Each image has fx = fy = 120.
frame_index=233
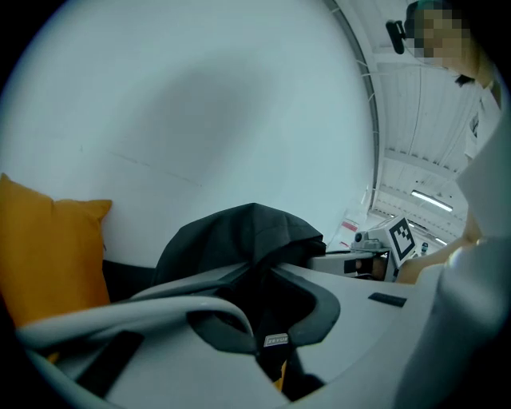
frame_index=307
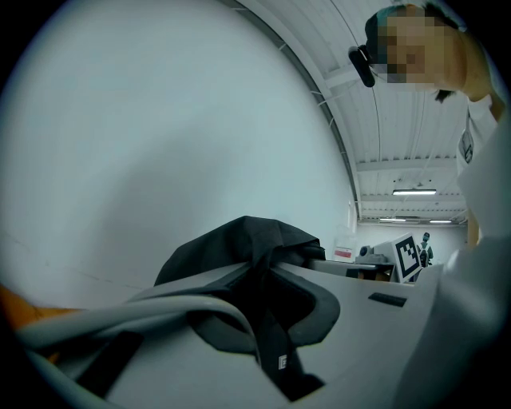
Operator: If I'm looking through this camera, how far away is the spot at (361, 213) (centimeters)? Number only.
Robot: 421.8
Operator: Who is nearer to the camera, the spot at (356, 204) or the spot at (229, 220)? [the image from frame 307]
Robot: spot at (229, 220)
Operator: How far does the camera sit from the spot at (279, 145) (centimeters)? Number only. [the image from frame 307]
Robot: 51.9
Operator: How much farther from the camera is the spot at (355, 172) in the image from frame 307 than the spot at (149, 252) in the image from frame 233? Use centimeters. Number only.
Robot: 175.2
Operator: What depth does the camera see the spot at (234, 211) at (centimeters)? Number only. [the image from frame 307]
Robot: 36.3
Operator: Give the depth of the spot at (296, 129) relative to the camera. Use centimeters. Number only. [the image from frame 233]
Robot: 41.4
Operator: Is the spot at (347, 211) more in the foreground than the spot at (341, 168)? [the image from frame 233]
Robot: No.
